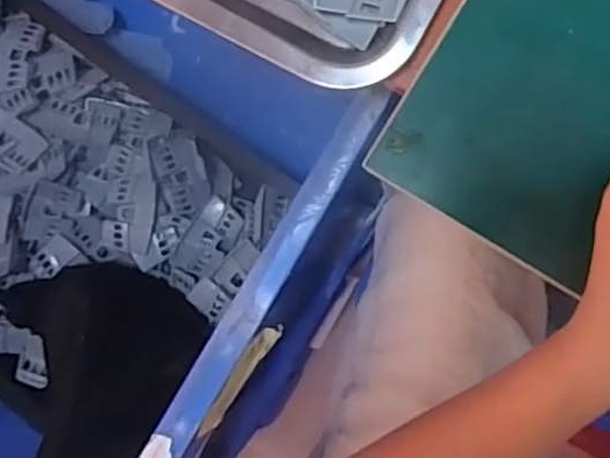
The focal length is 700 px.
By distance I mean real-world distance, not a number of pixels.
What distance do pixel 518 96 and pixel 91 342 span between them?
1.395ft

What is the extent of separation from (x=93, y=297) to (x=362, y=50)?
36.8 cm

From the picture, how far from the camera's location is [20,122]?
0.701 m

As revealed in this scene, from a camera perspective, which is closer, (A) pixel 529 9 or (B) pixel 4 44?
(A) pixel 529 9

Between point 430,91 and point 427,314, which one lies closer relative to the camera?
point 430,91

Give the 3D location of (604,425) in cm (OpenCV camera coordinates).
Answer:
(44.1, 28.7, 99.6)

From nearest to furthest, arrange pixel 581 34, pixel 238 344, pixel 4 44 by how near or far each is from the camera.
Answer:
pixel 581 34 → pixel 238 344 → pixel 4 44

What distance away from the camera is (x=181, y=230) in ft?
2.333

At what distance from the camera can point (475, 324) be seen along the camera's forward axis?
0.417 m

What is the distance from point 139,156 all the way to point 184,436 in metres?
0.362

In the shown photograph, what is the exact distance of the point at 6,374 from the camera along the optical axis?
0.730 metres

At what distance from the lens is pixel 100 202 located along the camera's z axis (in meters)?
0.712

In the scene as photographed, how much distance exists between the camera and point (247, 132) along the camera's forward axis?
2.506 ft

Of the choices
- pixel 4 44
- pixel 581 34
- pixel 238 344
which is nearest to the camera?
pixel 581 34

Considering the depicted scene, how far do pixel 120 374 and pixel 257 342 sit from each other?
0.744 feet

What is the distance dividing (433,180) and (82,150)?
487mm

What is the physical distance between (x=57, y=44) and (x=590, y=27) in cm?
54.9

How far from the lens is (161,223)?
70.3 cm

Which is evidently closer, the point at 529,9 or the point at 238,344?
the point at 529,9

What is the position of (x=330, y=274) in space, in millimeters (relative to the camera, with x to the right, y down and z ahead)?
(30, 44, 717)

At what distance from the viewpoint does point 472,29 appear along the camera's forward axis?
306mm

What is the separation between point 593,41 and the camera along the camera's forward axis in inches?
11.69

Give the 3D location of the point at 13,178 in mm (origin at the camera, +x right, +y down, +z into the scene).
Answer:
(-265, -51, 704)
